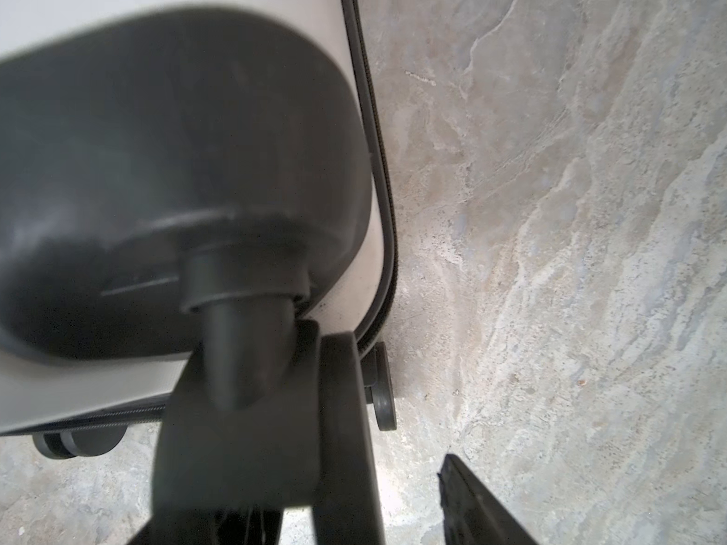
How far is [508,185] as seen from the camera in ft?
0.86

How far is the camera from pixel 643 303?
0.802ft

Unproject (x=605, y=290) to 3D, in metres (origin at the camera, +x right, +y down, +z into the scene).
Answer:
(0.171, 0.014, 0.247)

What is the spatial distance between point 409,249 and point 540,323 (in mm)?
108

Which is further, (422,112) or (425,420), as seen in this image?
(422,112)

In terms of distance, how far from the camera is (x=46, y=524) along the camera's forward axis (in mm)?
267

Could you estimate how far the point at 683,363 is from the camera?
23.8 centimetres

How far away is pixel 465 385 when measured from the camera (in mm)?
248

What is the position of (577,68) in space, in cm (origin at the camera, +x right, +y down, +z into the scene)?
(15.6, -14.1, 26.6)

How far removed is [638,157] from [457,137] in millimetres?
123

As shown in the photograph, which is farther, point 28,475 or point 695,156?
point 28,475

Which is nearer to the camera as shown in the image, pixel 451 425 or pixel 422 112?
pixel 451 425

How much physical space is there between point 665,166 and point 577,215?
6.1 cm

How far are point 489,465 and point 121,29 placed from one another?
0.29 meters

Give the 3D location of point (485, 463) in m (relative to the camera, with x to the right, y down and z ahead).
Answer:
(0.091, 0.136, 0.241)

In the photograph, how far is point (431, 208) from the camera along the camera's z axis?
10.41 inches

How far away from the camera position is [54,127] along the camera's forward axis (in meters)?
0.04

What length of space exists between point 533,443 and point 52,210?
0.29 metres

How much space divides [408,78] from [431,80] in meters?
0.02

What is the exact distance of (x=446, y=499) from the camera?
87mm

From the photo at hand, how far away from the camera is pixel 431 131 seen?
27.1 cm
